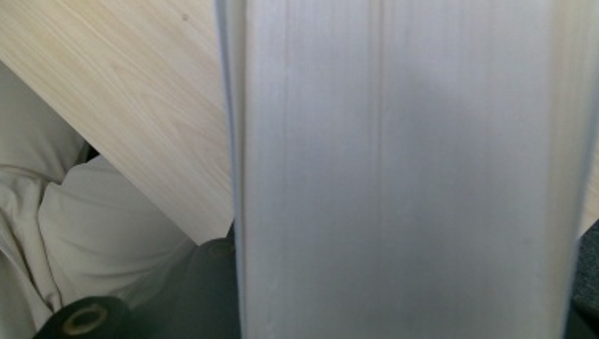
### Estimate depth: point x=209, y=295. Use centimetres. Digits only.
6.6

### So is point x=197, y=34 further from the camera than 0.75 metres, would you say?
No

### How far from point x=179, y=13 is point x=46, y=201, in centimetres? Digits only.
28.7

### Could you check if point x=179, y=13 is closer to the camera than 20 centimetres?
No

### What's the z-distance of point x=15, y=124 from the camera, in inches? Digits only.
17.5

